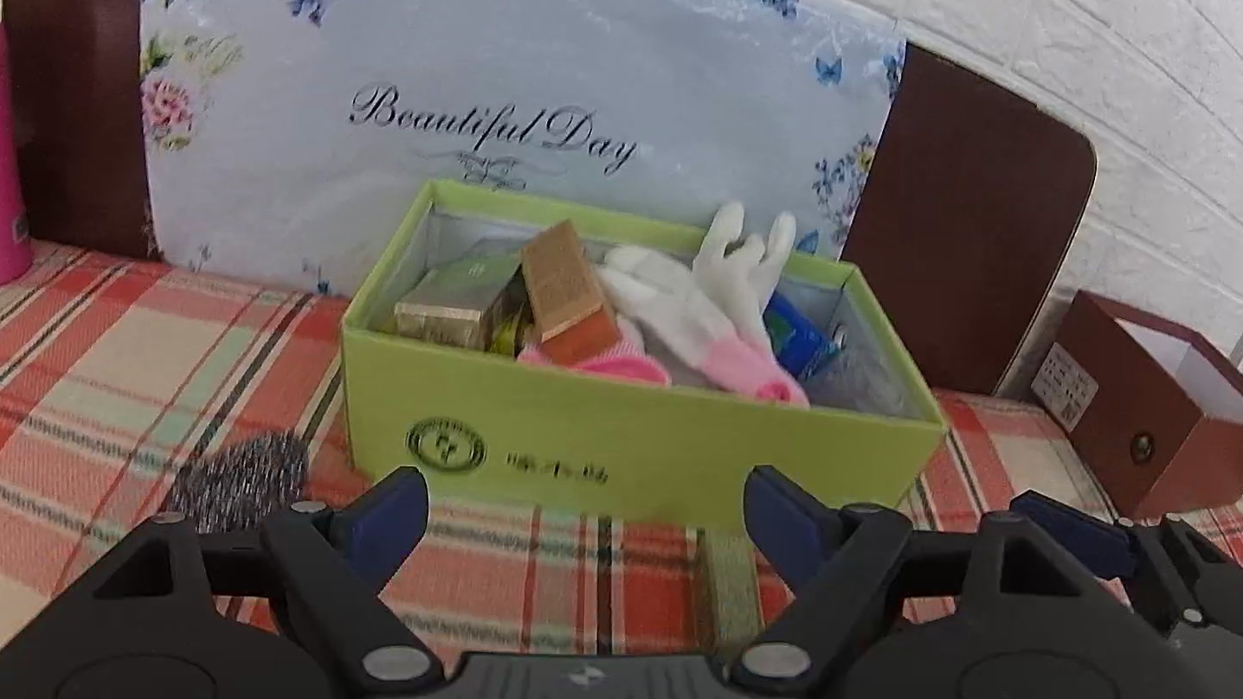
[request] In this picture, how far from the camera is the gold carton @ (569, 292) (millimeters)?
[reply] 288 mm from the camera.
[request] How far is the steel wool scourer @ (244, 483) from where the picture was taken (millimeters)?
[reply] Its depth is about 226 mm.
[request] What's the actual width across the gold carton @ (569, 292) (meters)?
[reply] It measures about 0.033 m.
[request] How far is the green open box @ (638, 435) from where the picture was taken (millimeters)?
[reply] Looks like 268 mm.
